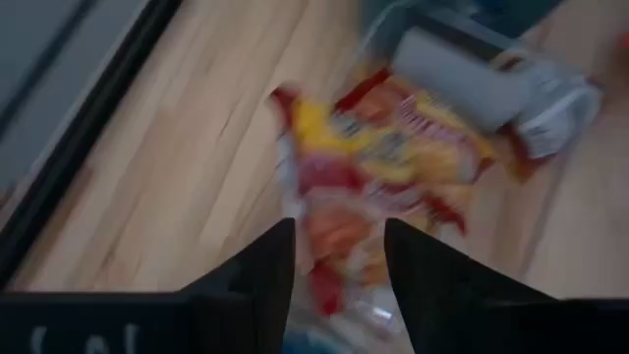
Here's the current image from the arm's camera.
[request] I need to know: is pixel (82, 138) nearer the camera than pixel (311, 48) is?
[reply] yes
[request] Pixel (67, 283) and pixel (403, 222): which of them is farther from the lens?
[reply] pixel (67, 283)
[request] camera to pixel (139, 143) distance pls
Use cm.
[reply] roughly 29.1 centimetres
